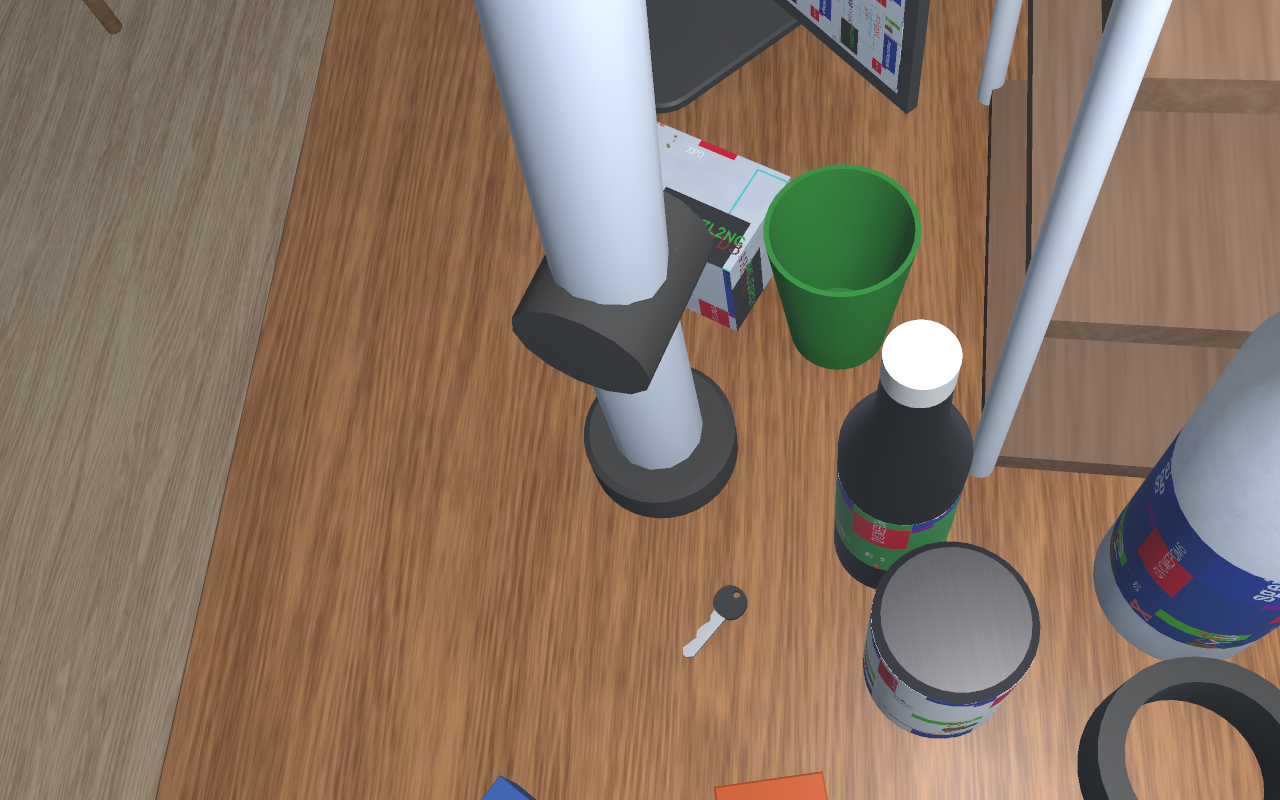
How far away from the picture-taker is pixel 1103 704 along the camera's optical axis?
579 mm

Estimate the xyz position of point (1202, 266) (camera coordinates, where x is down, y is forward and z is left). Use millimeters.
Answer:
(-58, 507, -244)

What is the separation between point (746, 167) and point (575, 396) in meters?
0.171

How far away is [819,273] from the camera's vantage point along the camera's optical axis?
705 millimetres

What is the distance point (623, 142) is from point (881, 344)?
353 millimetres

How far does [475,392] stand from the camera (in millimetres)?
729

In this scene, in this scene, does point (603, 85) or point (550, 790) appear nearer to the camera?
point (603, 85)

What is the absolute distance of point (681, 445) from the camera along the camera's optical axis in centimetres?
63.5

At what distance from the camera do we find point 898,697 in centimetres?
55.1

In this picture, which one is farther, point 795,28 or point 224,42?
point 224,42

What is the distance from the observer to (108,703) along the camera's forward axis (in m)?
1.538

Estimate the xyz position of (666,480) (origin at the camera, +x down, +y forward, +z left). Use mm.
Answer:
(45, 650, -15)

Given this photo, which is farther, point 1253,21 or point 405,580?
point 405,580

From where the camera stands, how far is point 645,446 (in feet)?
2.044

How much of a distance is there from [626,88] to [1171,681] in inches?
15.64

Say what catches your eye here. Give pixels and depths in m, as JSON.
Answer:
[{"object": "cup", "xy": [841, 253], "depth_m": 0.691}, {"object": "can", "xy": [948, 638], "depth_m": 0.520}]

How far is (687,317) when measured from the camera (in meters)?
0.730

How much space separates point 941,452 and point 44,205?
5.965 feet
